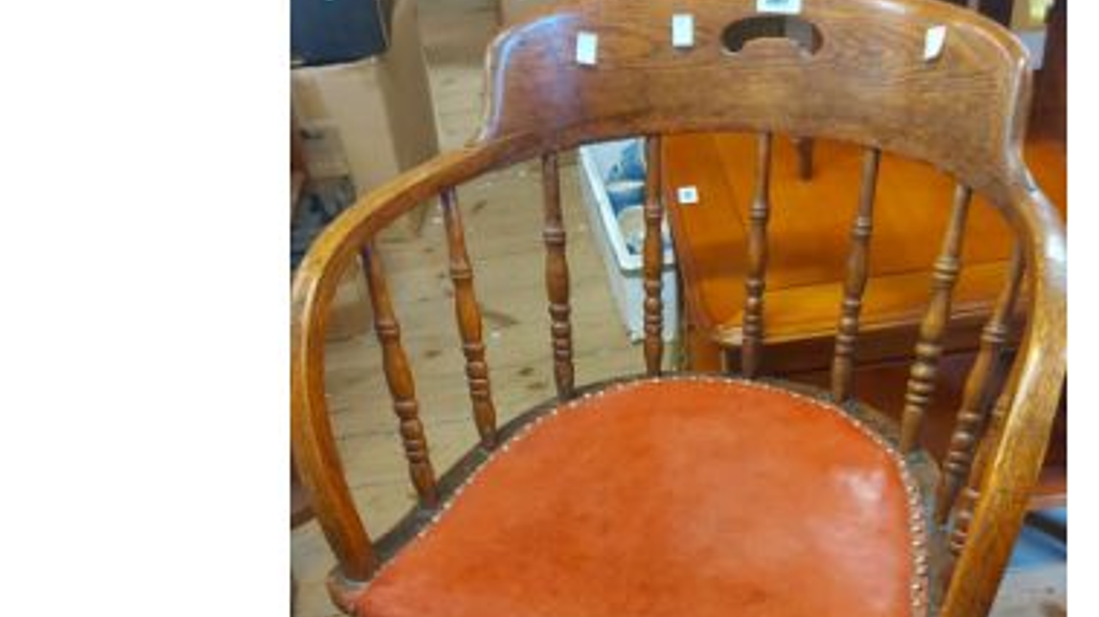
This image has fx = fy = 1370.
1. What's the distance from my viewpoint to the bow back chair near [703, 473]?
In this image, the depth of the bow back chair near [703, 473] is roughly 1175mm.
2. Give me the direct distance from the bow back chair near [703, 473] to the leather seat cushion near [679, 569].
Between the bow back chair near [703, 473] and the leather seat cushion near [679, 569], the distance is 117mm.
